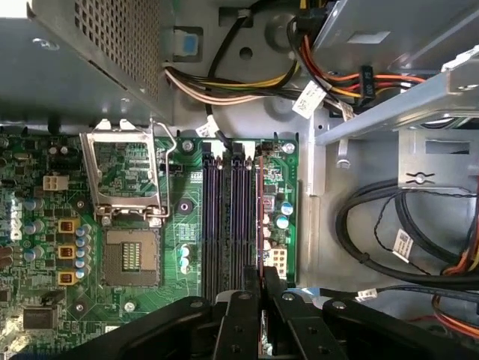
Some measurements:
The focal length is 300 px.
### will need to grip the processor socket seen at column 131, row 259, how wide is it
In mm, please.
about 40 mm

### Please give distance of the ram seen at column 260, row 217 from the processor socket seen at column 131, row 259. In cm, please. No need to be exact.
about 10 cm

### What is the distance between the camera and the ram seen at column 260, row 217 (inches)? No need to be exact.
about 8 in

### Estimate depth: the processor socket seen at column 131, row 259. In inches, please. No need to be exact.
about 8 in

